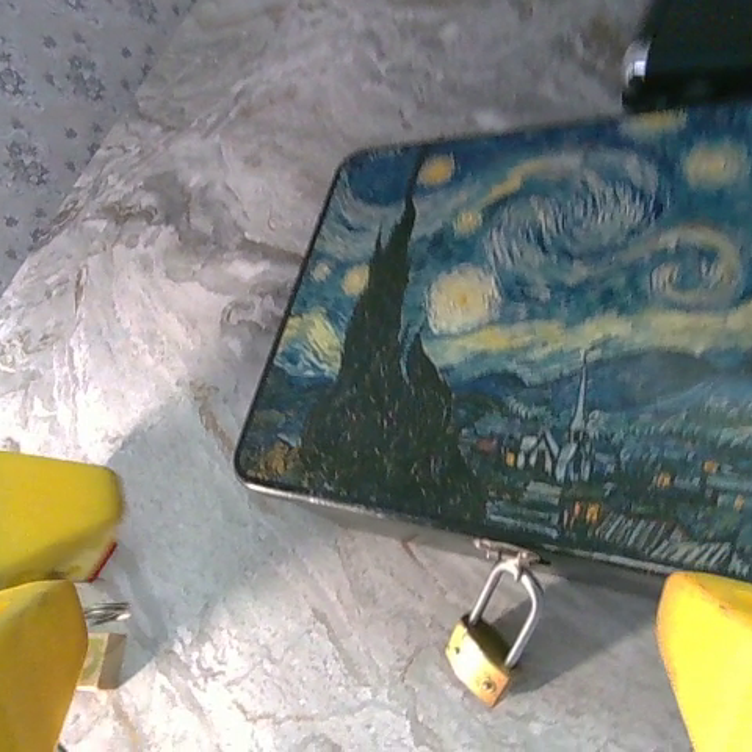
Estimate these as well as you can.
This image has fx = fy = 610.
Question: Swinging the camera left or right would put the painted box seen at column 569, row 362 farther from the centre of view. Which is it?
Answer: left

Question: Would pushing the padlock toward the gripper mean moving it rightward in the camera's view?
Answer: no

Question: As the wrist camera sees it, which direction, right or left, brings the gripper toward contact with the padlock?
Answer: right

